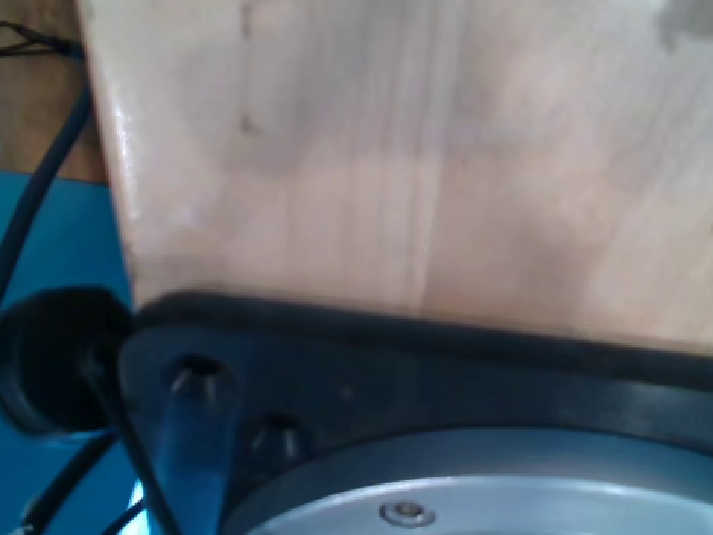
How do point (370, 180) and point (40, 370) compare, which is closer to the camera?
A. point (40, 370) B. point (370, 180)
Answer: B
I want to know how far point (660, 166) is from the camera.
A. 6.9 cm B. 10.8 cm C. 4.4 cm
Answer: B
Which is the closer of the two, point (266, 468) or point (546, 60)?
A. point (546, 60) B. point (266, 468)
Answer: A
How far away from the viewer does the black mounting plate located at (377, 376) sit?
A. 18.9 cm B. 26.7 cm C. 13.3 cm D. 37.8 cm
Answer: C
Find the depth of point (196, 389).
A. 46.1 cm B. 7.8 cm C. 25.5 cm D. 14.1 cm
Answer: D
